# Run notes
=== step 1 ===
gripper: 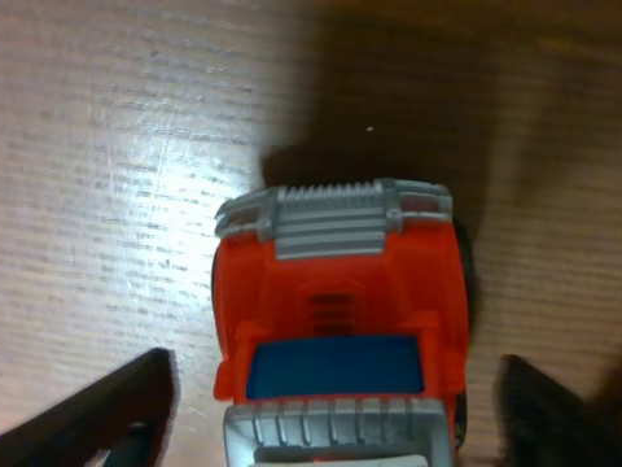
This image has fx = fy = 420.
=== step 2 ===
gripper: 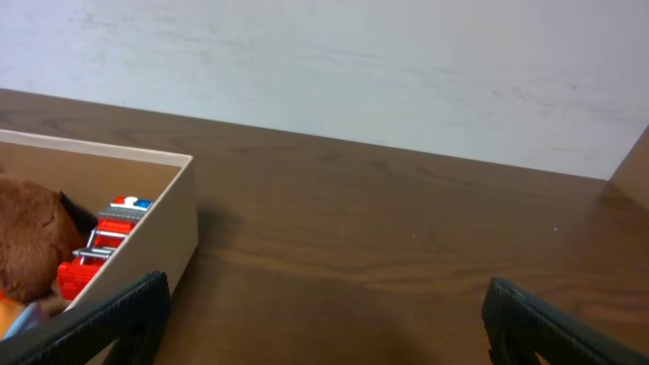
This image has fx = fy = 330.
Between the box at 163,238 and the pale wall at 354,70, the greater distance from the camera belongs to the pale wall.
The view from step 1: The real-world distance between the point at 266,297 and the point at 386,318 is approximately 2.4 centimeters.
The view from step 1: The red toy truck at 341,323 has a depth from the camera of 8.3 centimeters.
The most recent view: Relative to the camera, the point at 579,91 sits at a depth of 55.3 centimeters.
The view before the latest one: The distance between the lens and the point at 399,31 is 9.7 centimeters.
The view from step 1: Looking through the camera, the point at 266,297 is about 8.5 centimeters away.
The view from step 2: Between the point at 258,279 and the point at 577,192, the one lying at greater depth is the point at 577,192.
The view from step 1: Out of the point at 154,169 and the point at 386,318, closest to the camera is the point at 386,318.
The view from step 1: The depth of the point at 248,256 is 8.8 centimeters.
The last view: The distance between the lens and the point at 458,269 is 36.0 centimeters.
